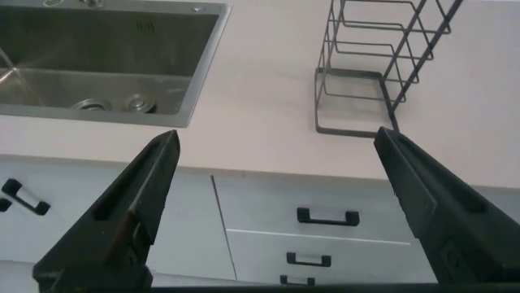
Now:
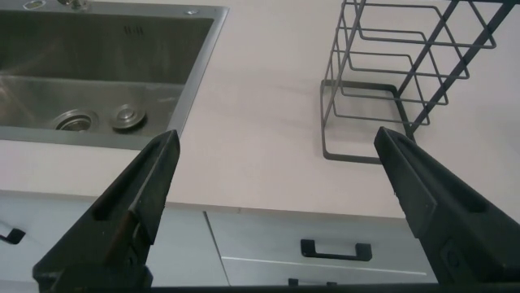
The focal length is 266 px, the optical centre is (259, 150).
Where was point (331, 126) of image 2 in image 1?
[323, 106]
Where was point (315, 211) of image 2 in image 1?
[309, 173]
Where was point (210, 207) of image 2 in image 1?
[217, 171]
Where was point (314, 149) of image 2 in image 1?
[308, 124]
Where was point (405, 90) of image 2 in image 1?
[388, 75]
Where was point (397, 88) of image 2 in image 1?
[382, 74]
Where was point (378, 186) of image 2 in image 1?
[363, 154]
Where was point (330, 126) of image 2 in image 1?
[322, 106]
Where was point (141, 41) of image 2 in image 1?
[150, 36]
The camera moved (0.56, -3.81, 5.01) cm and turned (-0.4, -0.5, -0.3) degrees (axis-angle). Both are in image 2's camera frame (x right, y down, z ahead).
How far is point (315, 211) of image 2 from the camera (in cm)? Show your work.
Match in image 1: (309, 173)
Lens distortion: small
With the camera's turn undone = (309, 173) rotated by (0.4, 0.5, 0.3) degrees = (311, 171)
Shift in y = 171 - 211 = -40 px
Pixels from centre = 171 - 150 = 21 px
Depth = (focal length * move down - pixels from centre * move ahead) / shift = (266 * (-3.81) - 21 * 5.01) / (-40) = (-1013.46 - 105.21) / (-40) = -1118.67 / (-40) = 28.0 cm
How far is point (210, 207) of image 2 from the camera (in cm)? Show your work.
Match in image 1: (217, 171)
Lens distortion: small
With the camera's turn undone = (217, 171) rotated by (0.4, 0.5, 0.3) degrees = (219, 169)
Shift in y = 169 - 207 = -38 px
Pixels from centre = 169 - 150 = 19 px
Depth = (focal length * move down - pixels from centre * move ahead) / shift = (266 * (-3.81) - 19 * 5.01) / (-38) = (-1013.46 - 95.19) / (-38) = -1108.65 / (-38) = 29.2 cm
